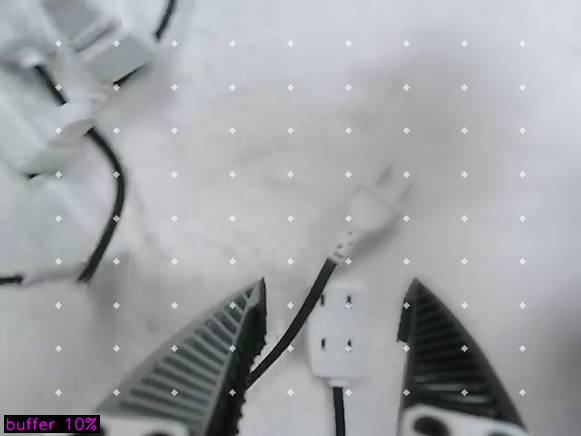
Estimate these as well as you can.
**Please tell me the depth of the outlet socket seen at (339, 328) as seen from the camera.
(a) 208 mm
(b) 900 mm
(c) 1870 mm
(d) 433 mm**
a

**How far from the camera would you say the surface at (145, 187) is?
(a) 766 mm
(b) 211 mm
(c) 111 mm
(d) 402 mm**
b

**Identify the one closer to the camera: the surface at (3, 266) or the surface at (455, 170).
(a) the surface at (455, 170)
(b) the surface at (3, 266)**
a

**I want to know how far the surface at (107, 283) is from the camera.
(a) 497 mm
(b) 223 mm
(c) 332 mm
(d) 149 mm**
b

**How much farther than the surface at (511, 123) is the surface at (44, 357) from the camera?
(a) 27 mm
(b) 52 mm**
b

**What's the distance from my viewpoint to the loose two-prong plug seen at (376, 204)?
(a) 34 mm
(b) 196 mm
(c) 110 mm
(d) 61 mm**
b

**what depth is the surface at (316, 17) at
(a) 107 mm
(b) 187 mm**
b

